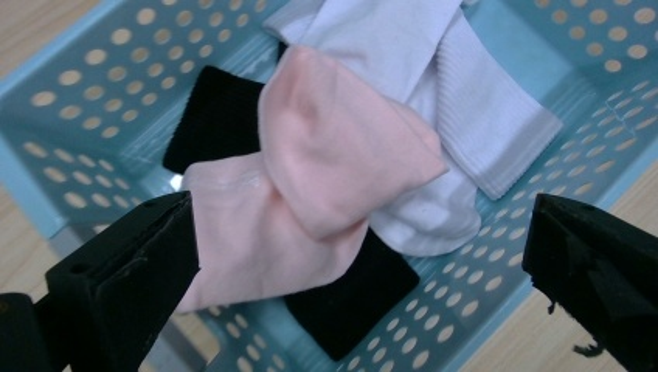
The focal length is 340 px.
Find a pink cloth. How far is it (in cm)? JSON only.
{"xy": [349, 146], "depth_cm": 16.6}
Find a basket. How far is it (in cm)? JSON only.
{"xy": [92, 98], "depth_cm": 17.0}
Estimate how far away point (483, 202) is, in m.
0.215
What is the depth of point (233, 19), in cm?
20.1
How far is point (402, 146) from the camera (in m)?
0.172
